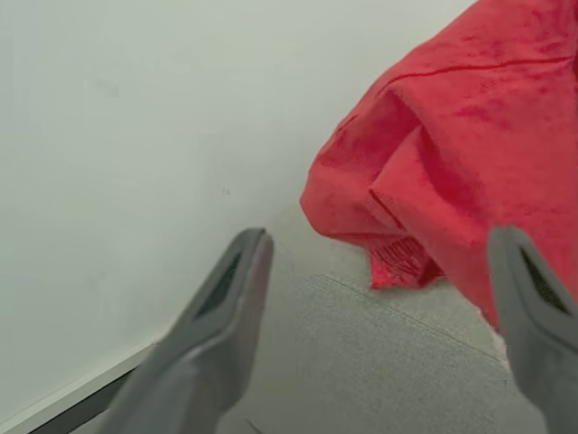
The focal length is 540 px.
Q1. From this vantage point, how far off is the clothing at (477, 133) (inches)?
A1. 7.4 inches

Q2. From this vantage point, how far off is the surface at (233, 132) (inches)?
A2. 31.5 inches

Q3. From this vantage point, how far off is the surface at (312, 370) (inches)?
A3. 20.5 inches

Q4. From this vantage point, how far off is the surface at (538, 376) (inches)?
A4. 3.1 inches

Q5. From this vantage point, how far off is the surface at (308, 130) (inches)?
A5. 36.1 inches

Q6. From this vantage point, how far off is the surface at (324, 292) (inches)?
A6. 20.3 inches

